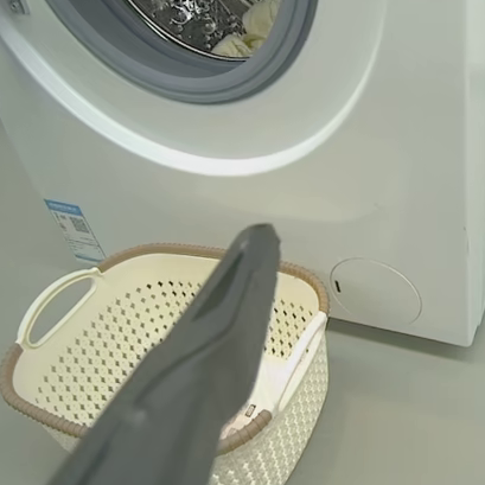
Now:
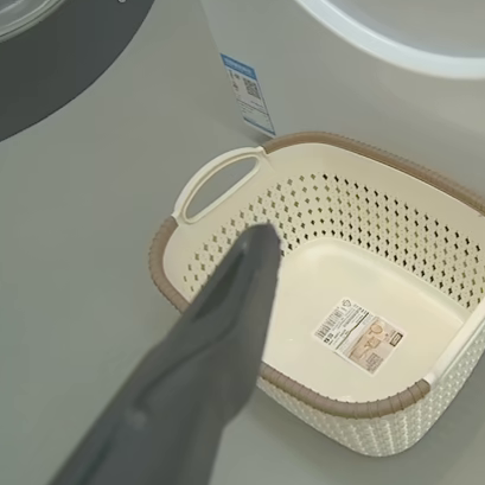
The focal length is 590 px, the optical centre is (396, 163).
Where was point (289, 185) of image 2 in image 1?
[128, 298]
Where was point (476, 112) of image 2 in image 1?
[273, 198]
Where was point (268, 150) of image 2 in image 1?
[103, 268]
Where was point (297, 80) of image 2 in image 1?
[120, 208]
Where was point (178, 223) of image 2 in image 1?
[23, 348]
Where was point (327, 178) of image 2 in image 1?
[163, 284]
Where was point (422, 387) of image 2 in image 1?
[264, 416]
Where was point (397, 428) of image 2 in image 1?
[257, 470]
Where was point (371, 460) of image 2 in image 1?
out of view
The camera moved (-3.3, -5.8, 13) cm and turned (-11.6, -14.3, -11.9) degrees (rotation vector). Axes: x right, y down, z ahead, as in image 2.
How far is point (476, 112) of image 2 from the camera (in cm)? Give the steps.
Match in image 1: (273, 198)
Lens distortion: small
Corrected for the turn = (273, 198) rotated by (11.6, 14.3, 11.9) degrees = (429, 68)
Disparity in x = 429 − 476 = -47 px
Pixels from centre = 429 − 396 = 33 px
Depth = (focal length × move right − pixels from centre × move ahead) / disparity = (590 × (-3.3) − 33 × 13) / (-47) = (-1947 − 429) / (-47) = -2376 / (-47) = 50.6 cm
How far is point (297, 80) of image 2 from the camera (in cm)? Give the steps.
Match in image 1: (120, 208)
Lens distortion: small
Corrected for the turn = (120, 208) rotated by (11.6, 14.3, 11.9) degrees = (290, 50)
Disparity in y = 50 − 80 = -30 px
Pixels from centre = 50 − 163 = -113 px
Depth = (focal length × move down − pixels from centre × move ahead) / disparity = (590 × (-5.8) − (-113) × 13) / (-30) = (-3422 − (-1469)) / (-30) = -1953 / (-30) = 65.1 cm
